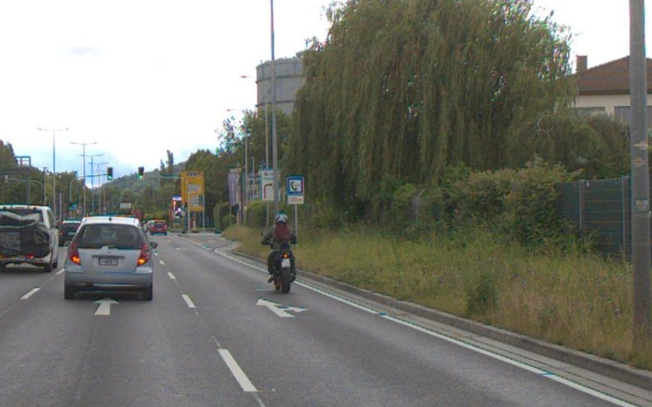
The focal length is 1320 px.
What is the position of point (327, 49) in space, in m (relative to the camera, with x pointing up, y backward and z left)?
(6.44, -58.25, -0.05)

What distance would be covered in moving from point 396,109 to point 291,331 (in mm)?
32682

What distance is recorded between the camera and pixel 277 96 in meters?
51.9

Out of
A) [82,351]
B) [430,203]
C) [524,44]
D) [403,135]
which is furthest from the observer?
[524,44]

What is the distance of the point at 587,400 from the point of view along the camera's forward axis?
39.4ft

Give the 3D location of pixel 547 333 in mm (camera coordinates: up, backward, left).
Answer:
(-1565, -16921, -2767)

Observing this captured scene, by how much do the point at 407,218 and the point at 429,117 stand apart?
21.2 feet

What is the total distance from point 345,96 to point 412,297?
2701 cm

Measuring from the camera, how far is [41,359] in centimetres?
1482

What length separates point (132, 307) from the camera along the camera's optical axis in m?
25.2

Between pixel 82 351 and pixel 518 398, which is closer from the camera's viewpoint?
pixel 518 398

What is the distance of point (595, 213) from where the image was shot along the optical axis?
27.7m

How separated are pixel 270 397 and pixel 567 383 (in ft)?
10.4

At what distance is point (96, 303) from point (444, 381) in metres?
14.2

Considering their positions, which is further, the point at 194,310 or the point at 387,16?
the point at 387,16

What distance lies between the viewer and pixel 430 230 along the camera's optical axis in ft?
122

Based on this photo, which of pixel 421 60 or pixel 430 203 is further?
pixel 421 60

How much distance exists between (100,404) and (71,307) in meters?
13.8

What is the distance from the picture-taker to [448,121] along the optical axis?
170ft

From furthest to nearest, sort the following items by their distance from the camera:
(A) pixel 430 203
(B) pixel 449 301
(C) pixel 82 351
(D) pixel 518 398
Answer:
1. (A) pixel 430 203
2. (B) pixel 449 301
3. (C) pixel 82 351
4. (D) pixel 518 398

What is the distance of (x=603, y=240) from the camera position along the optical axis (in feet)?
89.8

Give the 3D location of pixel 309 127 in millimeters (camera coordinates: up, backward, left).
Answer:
(3094, -56514, 721)

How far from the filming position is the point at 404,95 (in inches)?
2044
